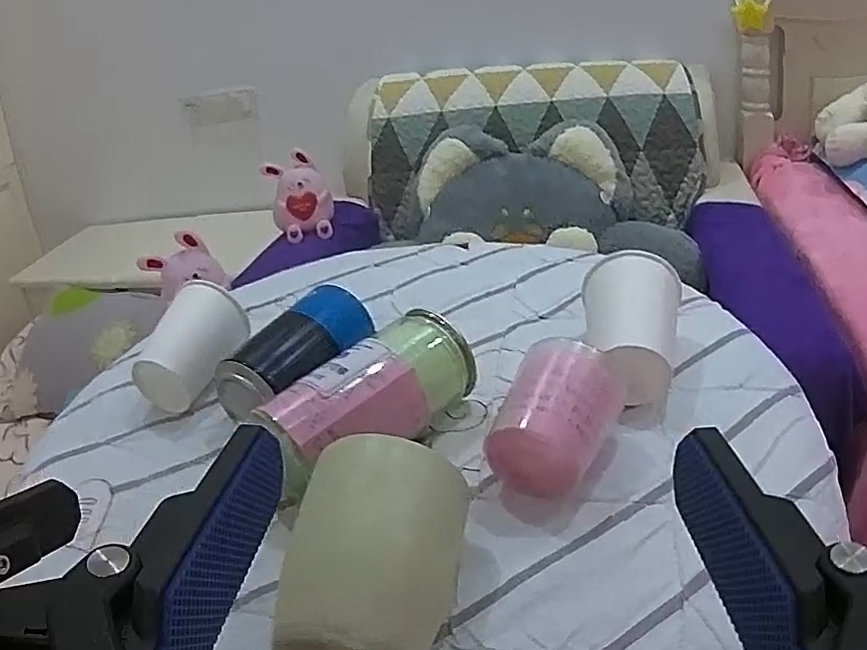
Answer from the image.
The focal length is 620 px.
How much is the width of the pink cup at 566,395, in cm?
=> 5.5 centimetres.
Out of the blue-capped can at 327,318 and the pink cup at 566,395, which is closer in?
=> The pink cup.
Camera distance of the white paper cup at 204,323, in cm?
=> 43.0 centimetres.
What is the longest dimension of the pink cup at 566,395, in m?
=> 0.085 metres.
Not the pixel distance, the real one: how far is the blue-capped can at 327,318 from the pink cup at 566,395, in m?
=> 0.181 metres.
